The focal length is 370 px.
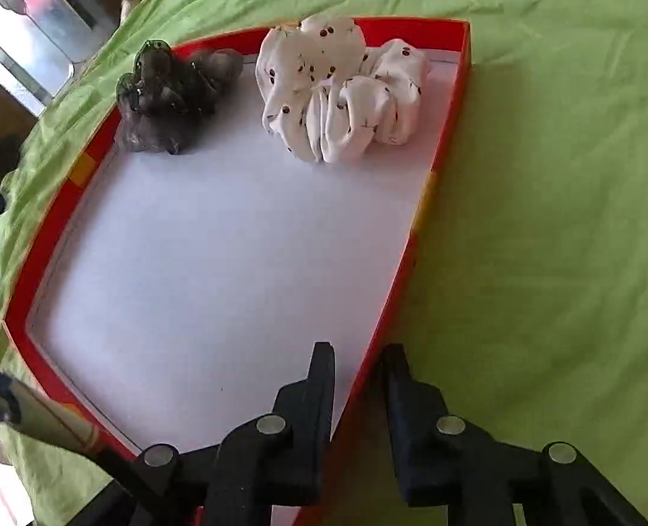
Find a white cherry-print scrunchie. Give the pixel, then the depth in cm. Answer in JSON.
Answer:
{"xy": [346, 101], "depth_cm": 14.7}

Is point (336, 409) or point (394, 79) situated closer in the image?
point (336, 409)

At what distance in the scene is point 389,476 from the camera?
10.8cm

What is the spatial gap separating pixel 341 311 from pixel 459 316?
0.145ft

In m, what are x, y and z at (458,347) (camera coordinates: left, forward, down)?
(-0.046, 0.120, 0.030)

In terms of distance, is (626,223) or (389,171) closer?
(626,223)

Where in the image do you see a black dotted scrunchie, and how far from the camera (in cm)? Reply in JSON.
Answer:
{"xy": [172, 95], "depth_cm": 19.4}

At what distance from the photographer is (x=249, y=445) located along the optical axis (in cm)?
7.4

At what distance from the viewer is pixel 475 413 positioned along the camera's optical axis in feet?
0.354

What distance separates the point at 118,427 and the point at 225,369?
0.246ft

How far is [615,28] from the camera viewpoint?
0.144 m

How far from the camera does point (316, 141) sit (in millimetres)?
159

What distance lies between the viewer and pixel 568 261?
115 millimetres

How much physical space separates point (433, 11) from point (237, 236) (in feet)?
0.667

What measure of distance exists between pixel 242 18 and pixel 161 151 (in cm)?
18.4

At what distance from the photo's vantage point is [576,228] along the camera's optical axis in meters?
0.118

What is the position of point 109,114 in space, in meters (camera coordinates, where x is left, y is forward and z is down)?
(0.176, 0.244, -0.118)

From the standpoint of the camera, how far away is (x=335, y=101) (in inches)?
5.84

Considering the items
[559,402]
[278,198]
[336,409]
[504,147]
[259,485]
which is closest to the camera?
[259,485]

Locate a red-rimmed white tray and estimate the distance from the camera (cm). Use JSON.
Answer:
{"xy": [444, 134], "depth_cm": 13.8}
